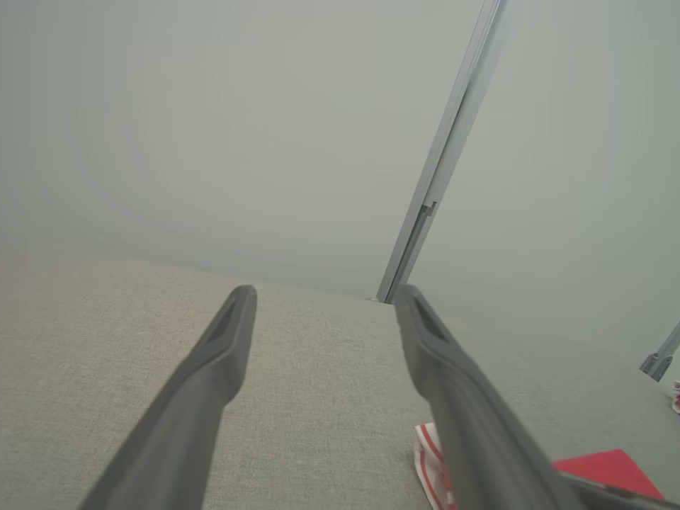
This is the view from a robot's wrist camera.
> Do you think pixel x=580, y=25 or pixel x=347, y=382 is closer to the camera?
Pixel x=347, y=382
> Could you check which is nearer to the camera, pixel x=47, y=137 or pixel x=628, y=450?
Pixel x=628, y=450
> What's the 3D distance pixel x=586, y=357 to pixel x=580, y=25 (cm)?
66.0 cm
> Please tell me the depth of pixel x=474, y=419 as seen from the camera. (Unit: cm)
6.3 cm
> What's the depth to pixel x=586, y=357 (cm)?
55.2 cm
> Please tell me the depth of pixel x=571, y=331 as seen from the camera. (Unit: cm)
100.3 cm
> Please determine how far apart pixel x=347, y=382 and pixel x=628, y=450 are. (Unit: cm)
30.6 cm
